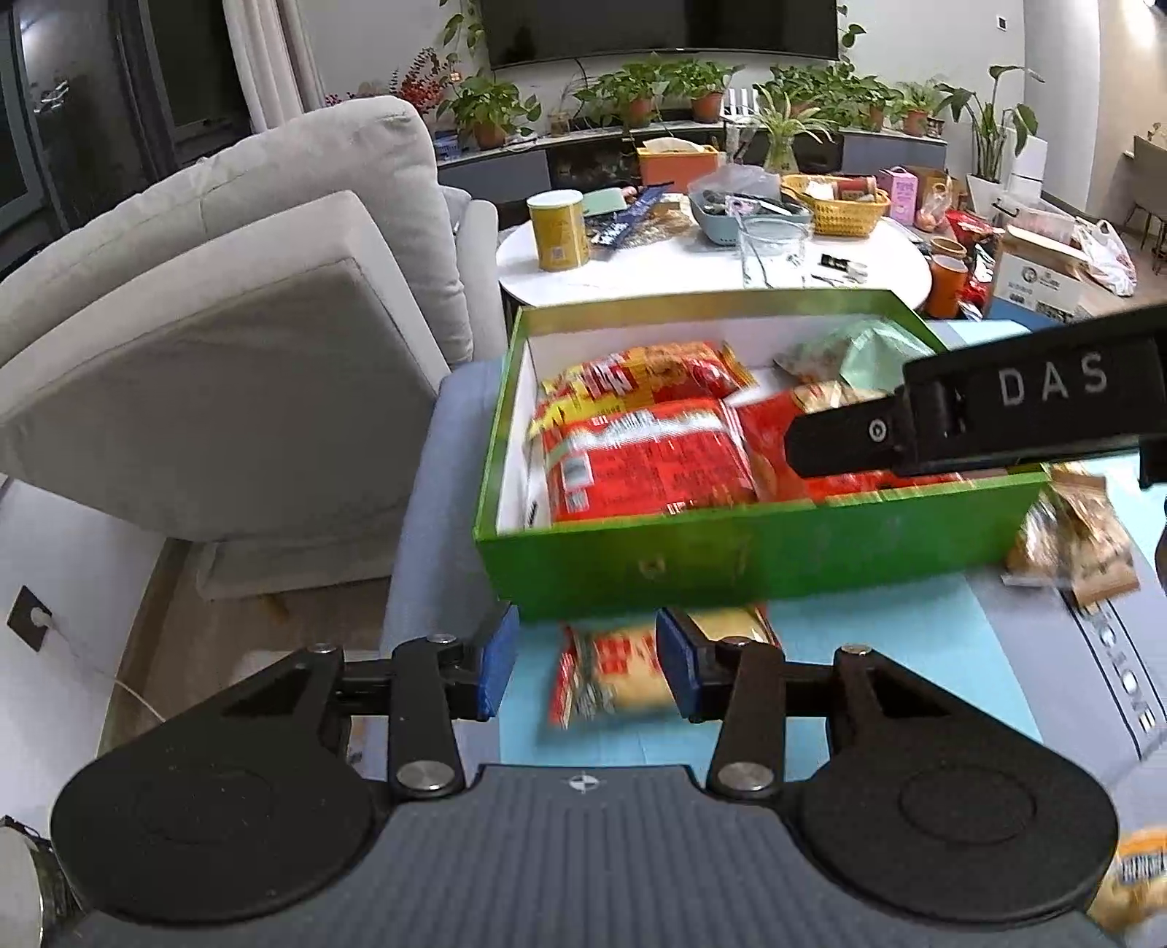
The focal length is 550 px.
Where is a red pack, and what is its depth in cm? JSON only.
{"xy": [658, 459], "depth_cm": 26.0}
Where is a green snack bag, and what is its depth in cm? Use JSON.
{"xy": [865, 354], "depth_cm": 27.1}
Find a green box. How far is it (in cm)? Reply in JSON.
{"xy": [767, 551], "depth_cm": 22.5}
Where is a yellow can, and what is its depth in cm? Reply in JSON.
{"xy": [556, 212], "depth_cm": 74.3}
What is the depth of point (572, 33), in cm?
167.3
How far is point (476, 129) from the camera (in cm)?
182.6
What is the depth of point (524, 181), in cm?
196.8
